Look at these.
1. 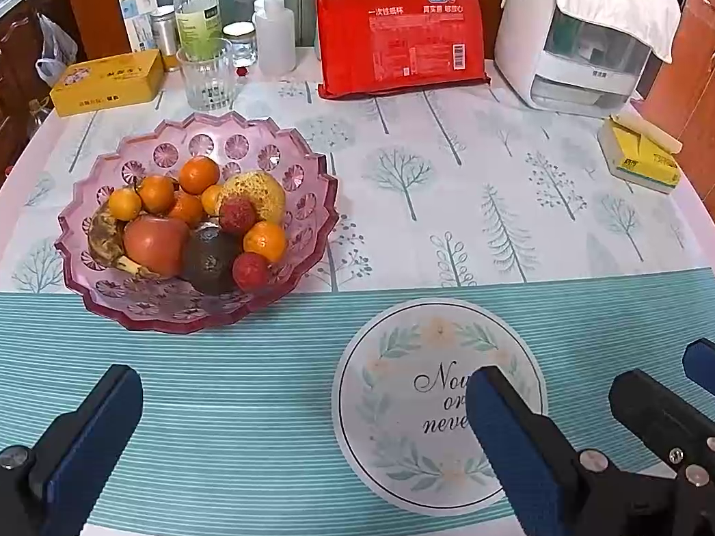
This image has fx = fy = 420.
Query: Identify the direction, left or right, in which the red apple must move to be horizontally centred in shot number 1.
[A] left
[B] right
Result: [B]
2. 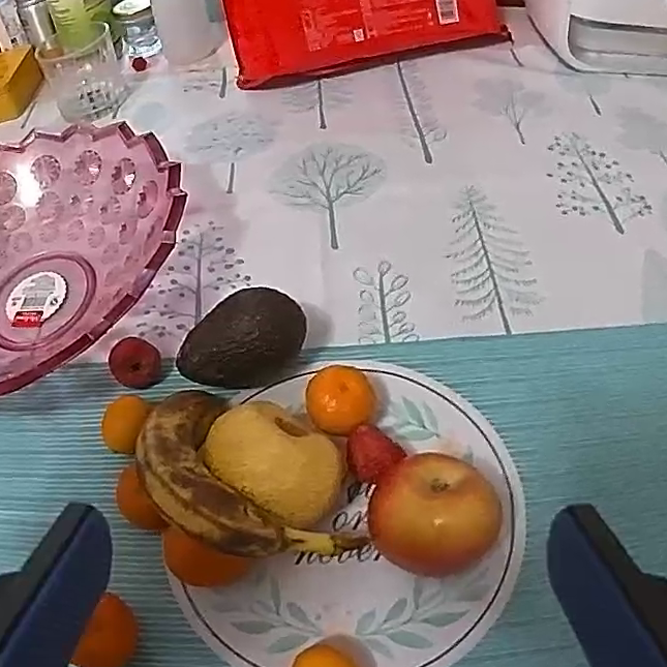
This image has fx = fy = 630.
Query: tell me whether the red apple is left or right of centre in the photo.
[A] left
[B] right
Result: [B]
